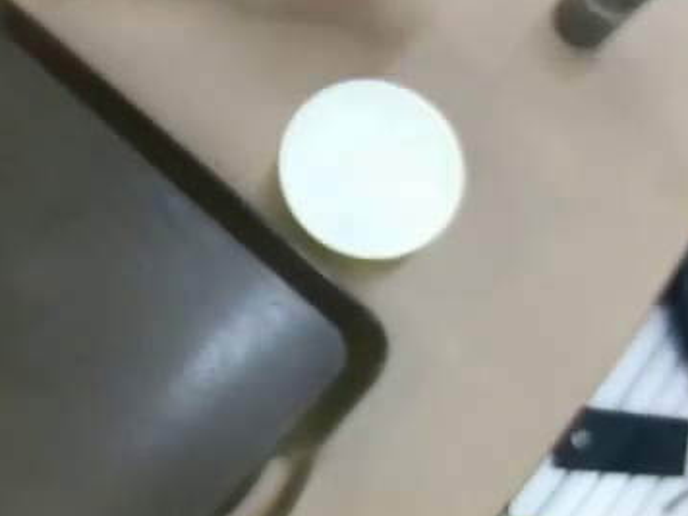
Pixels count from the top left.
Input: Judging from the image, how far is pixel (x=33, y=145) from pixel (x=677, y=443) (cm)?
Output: About 66.4cm.
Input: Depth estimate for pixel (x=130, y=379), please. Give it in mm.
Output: About 408mm.
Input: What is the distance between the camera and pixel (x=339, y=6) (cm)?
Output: About 49.0cm.
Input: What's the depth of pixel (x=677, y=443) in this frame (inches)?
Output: About 26.3in.
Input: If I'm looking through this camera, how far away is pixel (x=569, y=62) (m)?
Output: About 0.506m.
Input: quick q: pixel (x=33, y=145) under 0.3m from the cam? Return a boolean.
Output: False
